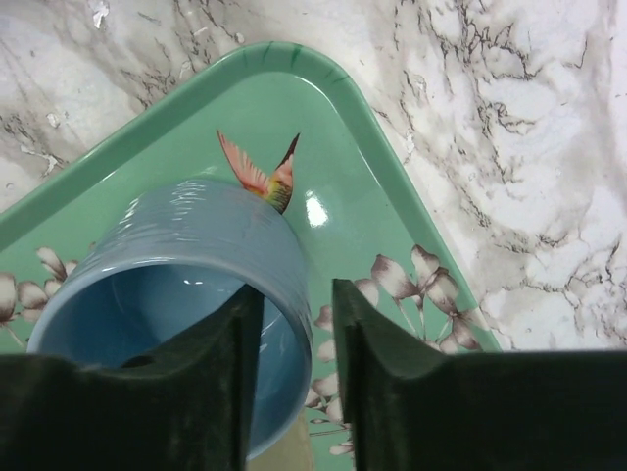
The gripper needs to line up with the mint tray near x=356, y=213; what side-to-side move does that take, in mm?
30 to the right
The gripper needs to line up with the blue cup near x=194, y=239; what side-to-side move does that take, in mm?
32 to the left
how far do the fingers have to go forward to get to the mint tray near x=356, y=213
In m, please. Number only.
0.062
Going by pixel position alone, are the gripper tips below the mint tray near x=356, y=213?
yes
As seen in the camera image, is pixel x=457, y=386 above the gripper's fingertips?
no
